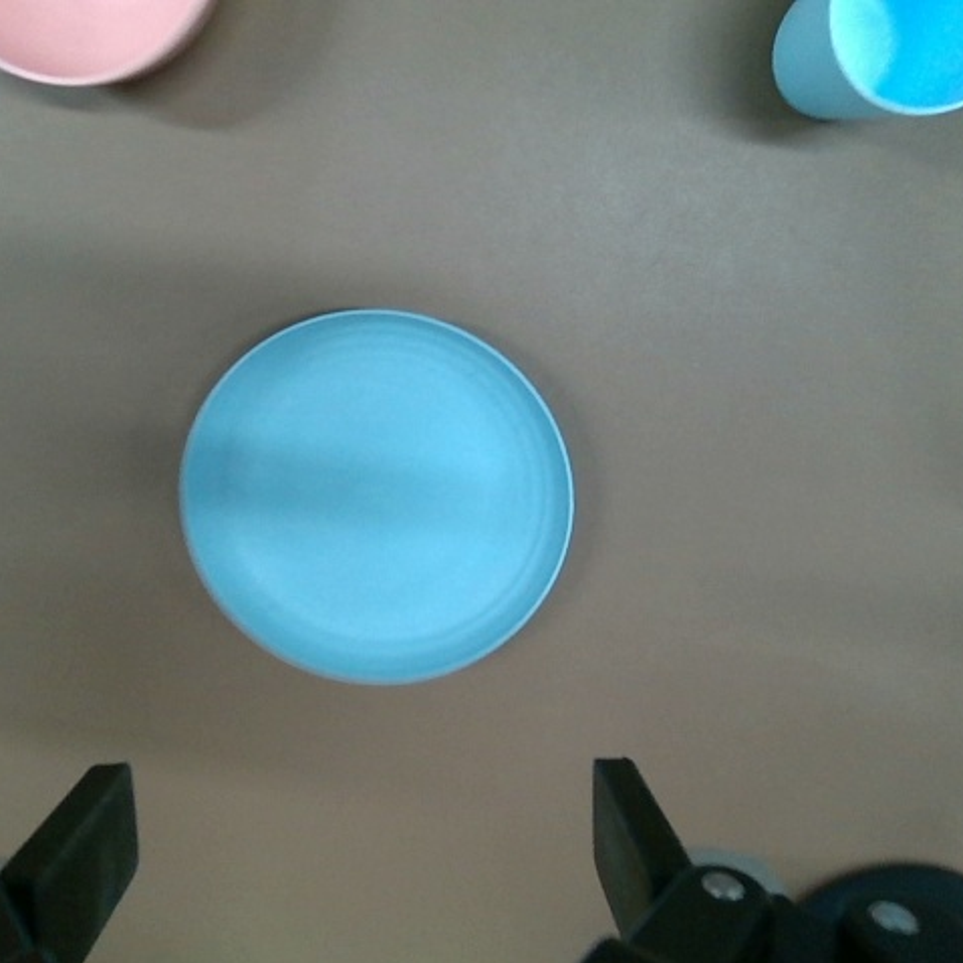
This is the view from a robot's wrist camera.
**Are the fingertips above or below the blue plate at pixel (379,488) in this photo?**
below

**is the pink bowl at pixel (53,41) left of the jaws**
yes

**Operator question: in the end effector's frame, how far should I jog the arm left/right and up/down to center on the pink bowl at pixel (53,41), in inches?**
5.9in to the left and 9.3in up

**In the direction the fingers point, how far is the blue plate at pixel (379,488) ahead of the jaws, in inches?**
roughly 10.2in

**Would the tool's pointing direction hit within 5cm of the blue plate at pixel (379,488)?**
yes

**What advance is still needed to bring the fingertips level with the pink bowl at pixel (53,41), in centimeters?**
roughly 21.3cm

